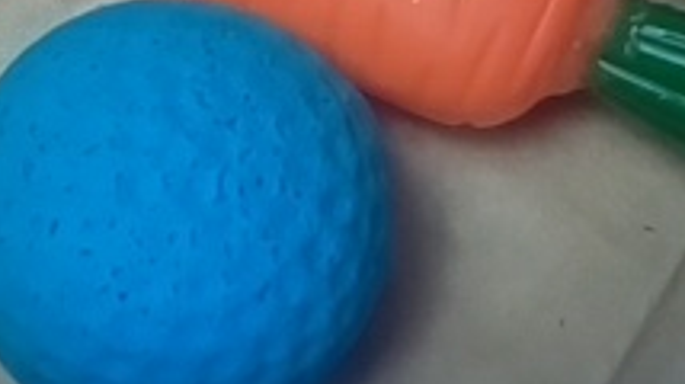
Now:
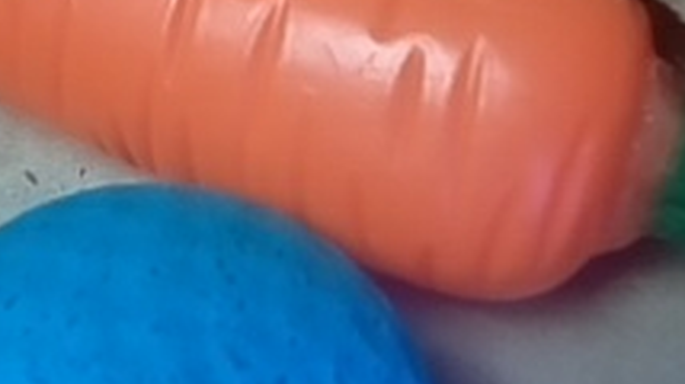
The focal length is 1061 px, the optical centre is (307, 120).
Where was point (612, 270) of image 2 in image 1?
[564, 103]
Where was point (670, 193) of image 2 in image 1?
[604, 52]
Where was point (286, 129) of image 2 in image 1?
out of view
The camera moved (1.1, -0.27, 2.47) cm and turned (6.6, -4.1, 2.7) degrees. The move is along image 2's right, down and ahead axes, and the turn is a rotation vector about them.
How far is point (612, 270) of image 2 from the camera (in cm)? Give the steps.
Match in image 1: (564, 103)
Lens distortion: small
Corrected for the turn = (564, 103) rotated by (-6.6, 4.1, -2.7) degrees = (649, 212)
Disparity in y = 212 - 270 = -58 px
Pixels from centre = 212 - 120 = 92 px
Depth = (focal length * move down - pixels from centre * move ahead) / disparity = (1061 * (-0.27) - 92 * 2.47) / (-58) = (-286.47 - 227.24) / (-58) = -513.71 / (-58) = 8.9 cm
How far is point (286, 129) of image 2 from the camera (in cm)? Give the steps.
Match in image 1: out of view, so can't triangulate
Depth ~ 7.6 cm
